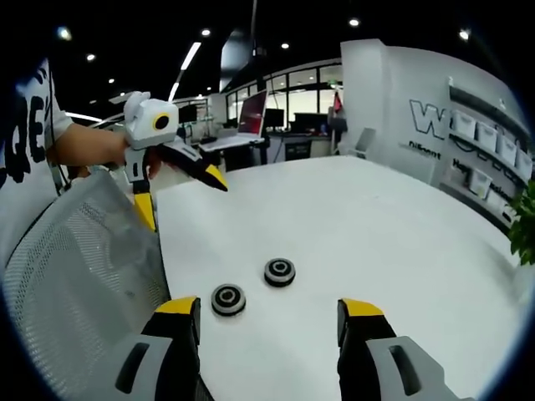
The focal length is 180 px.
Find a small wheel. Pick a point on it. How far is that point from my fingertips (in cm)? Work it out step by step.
Where the fingertips would meet: at (274, 292), depth ≈ 12.5 cm
Small wheel: at (279, 271), depth ≈ 22.8 cm
Forward = object depth − fingertip depth = 22.8 − 12.5 = 10.3 cm
Right of the fingertips ≈ 0.9 cm
Down from the fingertips ≈ 1.8 cm
Total distance = √(forward² + right² + down²) = √(10.3² + 0.9² + 1.8²) = 10.5 cm
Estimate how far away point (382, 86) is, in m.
1.477
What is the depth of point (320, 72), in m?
2.699
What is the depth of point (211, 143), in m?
0.803
